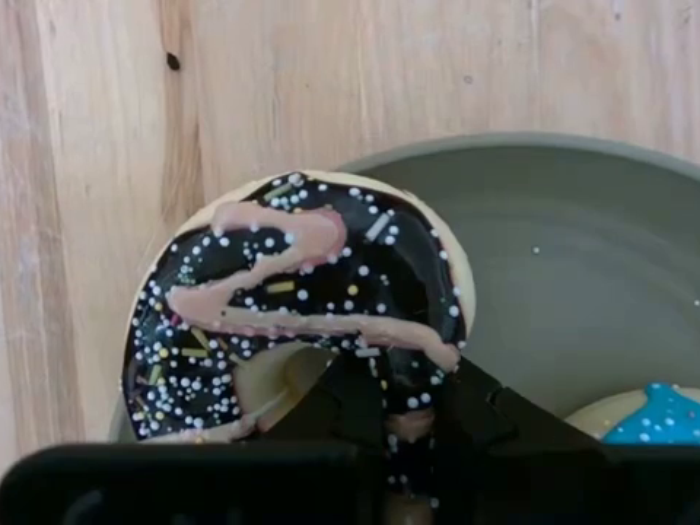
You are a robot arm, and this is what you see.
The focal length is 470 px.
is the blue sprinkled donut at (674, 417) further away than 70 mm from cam Yes
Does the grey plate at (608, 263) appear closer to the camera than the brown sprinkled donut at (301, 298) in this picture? No
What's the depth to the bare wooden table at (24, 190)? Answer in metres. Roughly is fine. About 0.14 m
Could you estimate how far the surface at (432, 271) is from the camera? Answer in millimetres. About 81 mm
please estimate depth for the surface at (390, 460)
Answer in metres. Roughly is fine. About 0.08 m
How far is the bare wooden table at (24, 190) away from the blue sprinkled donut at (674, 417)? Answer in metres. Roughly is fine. About 0.18 m
